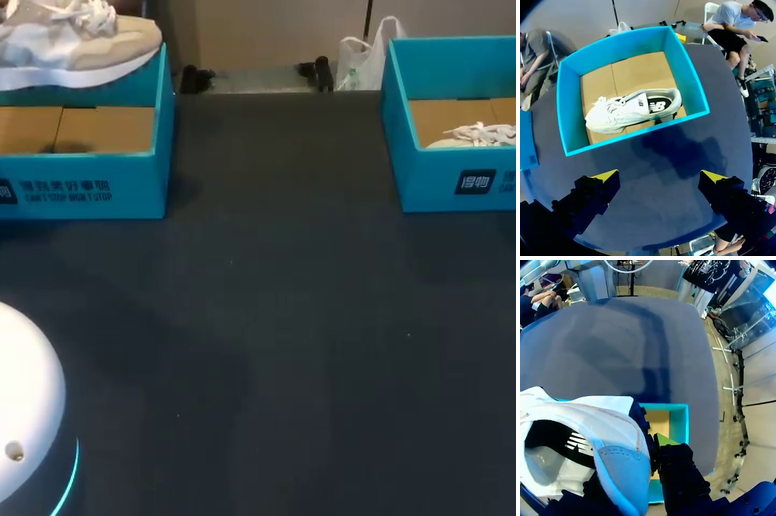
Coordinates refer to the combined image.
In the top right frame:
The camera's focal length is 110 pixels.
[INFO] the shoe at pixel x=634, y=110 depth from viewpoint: 26.7 cm
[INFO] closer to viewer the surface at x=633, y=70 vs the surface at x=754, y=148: The surface at x=633, y=70
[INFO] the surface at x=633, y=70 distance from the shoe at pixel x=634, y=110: 19.9 cm
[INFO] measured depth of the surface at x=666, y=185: 36.2 cm
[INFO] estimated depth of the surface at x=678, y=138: 36.8 cm
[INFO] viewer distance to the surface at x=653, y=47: 34.2 cm
